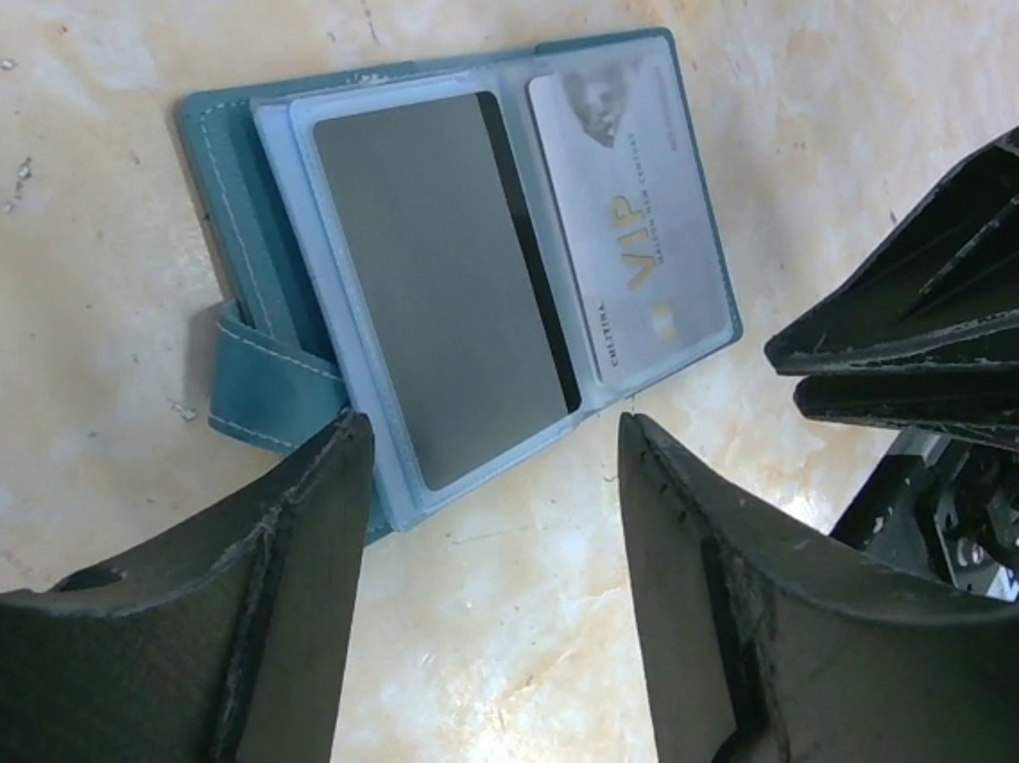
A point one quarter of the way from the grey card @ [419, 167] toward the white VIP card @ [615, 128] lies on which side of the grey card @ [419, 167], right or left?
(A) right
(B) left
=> A
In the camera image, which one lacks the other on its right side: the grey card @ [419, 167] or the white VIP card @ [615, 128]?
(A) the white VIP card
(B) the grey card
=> A
